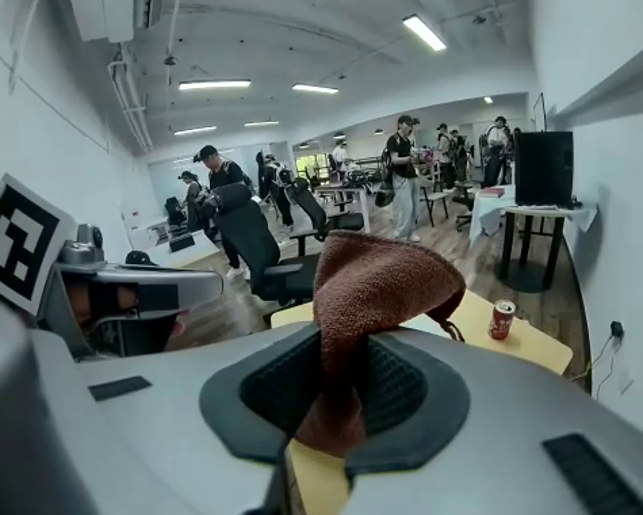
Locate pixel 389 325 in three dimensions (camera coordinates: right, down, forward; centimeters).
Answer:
(3.2, 3.4, 9.5)

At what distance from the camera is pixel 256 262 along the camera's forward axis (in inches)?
55.51

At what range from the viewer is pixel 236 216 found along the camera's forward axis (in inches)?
54.29

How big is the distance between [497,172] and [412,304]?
3.007m

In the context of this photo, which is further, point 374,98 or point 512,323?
point 374,98

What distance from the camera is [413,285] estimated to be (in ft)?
0.320

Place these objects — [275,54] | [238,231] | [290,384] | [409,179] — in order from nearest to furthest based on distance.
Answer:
1. [290,384]
2. [238,231]
3. [409,179]
4. [275,54]

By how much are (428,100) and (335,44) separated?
2409mm

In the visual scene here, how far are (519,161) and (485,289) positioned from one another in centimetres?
107.8

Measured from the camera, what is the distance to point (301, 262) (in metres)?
1.664

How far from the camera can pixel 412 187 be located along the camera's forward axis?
229.8 cm

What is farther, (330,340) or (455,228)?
(455,228)

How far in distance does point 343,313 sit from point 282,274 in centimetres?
113.1

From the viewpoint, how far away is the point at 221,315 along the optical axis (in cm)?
205.9

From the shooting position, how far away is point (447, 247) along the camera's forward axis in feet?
7.309

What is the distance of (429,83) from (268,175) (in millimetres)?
4169

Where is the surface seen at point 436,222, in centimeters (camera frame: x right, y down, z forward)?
(182.4, -50.1, 291.0)

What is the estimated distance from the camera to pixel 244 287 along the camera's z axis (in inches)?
97.95

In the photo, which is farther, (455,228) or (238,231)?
(455,228)

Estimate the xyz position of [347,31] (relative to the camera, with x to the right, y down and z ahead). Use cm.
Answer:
(34.6, -372.0, 213.3)

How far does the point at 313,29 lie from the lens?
6.500ft

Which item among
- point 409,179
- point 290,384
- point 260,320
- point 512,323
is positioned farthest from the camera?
point 409,179

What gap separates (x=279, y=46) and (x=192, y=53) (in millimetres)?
1607
